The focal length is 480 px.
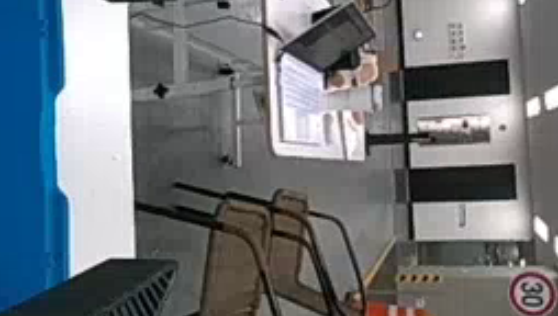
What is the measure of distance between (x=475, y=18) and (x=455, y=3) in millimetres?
451

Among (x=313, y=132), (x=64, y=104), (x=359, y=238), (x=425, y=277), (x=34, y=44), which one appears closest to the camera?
(x=34, y=44)

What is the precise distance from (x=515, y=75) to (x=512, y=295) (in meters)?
5.04

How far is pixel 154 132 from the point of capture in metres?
1.96

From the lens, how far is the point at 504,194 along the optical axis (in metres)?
8.95

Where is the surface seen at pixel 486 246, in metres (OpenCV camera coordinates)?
(4.188, 1.814, 9.250)

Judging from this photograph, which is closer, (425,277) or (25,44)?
(25,44)

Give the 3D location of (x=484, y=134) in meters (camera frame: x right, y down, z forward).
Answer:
(3.884, -0.425, 8.573)

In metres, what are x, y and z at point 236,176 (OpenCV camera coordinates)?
(-0.215, 0.096, 2.594)

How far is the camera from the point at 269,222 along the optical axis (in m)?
1.85

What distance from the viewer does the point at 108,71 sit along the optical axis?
1.890 ft

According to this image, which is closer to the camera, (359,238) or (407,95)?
(359,238)

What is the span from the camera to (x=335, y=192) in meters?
4.74

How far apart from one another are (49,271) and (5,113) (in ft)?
0.42

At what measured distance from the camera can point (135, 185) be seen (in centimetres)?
184.1

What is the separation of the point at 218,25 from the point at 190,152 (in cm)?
75.5

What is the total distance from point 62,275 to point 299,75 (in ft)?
3.44

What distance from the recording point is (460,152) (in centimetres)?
897.1

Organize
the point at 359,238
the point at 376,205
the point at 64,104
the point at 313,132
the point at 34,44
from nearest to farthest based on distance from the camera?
the point at 34,44 → the point at 64,104 → the point at 313,132 → the point at 359,238 → the point at 376,205

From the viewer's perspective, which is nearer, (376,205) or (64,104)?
(64,104)

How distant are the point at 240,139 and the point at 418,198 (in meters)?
7.76

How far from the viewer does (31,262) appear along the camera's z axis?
405mm

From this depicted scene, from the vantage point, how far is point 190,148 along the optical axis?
218.9cm
